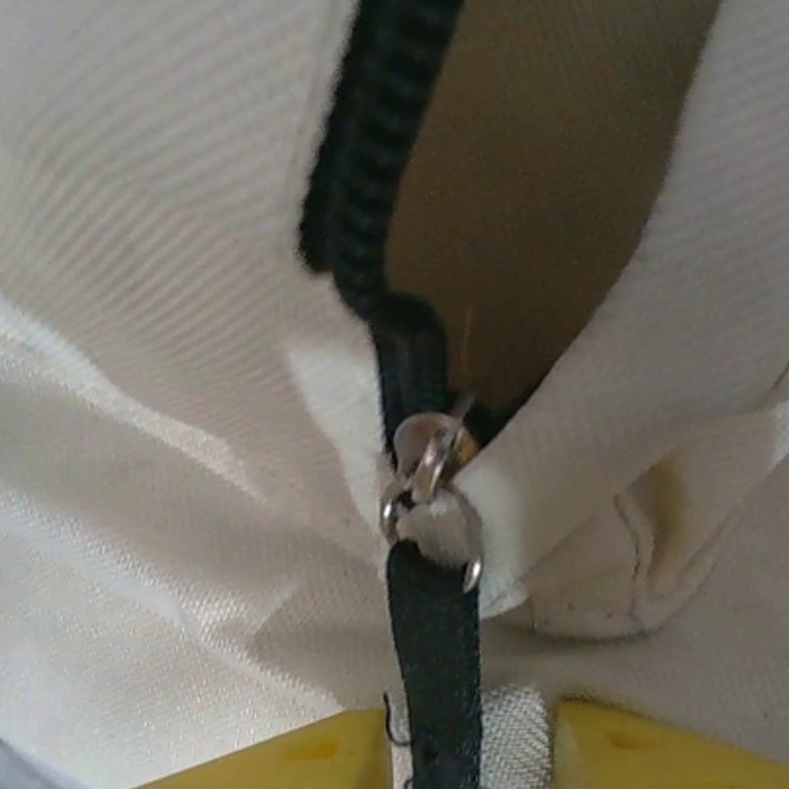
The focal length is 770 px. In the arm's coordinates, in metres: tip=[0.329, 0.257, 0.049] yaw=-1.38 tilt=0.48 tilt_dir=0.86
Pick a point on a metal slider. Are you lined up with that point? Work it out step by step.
Metal slider: at (429, 472)
Spot straight below the gripper: (473, 742)
Offset right in the image ~ 0.003 m
Offset up in the image ~ 0.034 m
Image right, in the arm's axes = (cos(yaw), sin(yaw)) = (cos(-1.38), sin(-1.38)) = (0.190, -0.982)
Image up, in the arm's axes = (-sin(yaw), cos(yaw)) = (0.982, 0.190)
Move = offset right * image right + offset up * image up = 0.003 * (0.190, -0.982) + 0.034 * (0.982, 0.190) = (0.034, 0.004) m
Goal = tip + move = (0.329, 0.257) + (0.034, 0.004) = (0.363, 0.261) m
Distance to move = sqrt(0.034**2 + 0.004**2) = 0.034 m
Lined up (within 0.02 m)? 0.034 >= 0.02, so no
